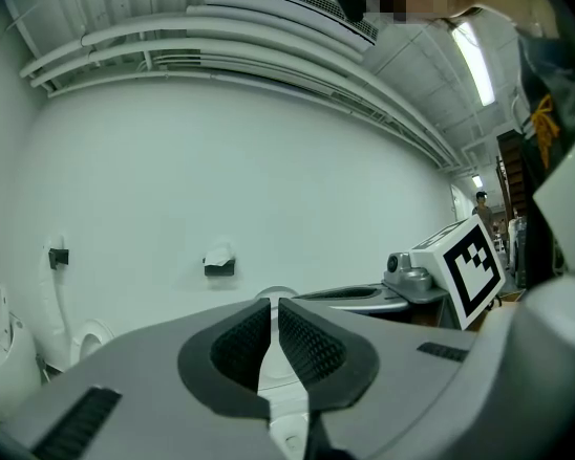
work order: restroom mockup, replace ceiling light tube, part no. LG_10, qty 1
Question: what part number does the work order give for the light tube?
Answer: LG_10

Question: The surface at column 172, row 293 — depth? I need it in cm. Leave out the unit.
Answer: 74.4

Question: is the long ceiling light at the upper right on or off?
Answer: switched on

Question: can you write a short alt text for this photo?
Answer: a gripper's view of a white-walled room with toilets, overhead pipes and a black and white marker on a white box.

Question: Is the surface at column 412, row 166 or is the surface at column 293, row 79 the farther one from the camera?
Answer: surface at column 412, row 166

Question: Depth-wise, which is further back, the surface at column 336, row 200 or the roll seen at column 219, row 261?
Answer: surface at column 336, row 200

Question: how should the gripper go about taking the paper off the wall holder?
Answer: pinch it lightly and pull gently so the paper doesn't tear.

